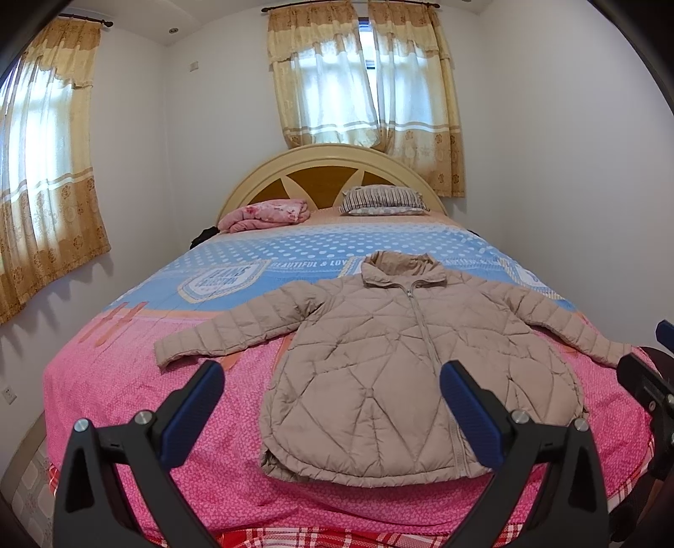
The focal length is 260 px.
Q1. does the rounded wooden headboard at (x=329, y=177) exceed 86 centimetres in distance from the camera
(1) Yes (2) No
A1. 1

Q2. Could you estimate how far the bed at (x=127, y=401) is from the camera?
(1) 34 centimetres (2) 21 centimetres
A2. 1

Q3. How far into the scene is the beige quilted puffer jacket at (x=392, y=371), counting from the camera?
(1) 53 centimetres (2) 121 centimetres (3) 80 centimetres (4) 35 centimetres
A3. 4

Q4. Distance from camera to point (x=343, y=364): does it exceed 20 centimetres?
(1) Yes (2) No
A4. 1

